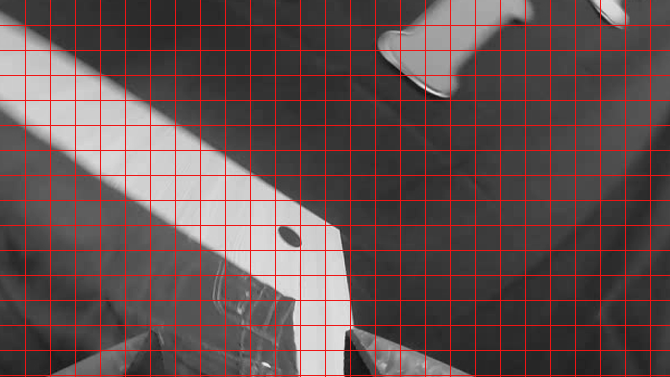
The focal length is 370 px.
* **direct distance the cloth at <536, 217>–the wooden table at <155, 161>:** 809 mm
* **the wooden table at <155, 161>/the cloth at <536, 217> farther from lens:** the cloth
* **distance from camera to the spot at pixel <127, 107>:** 576 mm
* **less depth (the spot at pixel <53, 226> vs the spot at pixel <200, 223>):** the spot at pixel <53, 226>
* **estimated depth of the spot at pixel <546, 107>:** 637 mm
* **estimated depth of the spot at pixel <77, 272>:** 266 mm
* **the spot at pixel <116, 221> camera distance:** 362 mm
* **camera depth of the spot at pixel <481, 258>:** 792 mm
